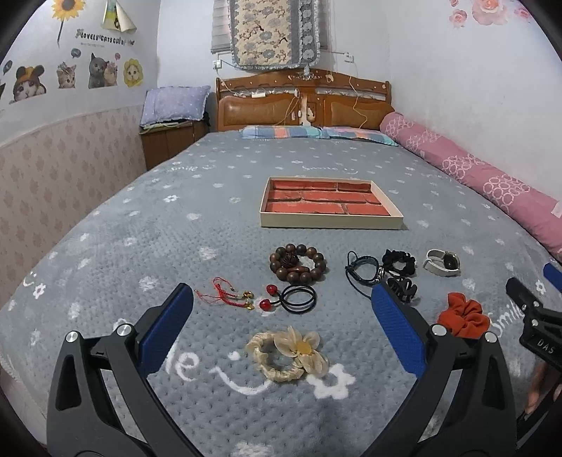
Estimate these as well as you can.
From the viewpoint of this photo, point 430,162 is 44.2 in away.
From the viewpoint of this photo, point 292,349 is 8.1 in away.
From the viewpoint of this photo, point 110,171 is 52.1 in away.
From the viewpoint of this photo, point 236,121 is 73.8 in away.
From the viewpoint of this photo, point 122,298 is 10.4 in away.
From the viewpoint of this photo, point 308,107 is 72.9 in away.
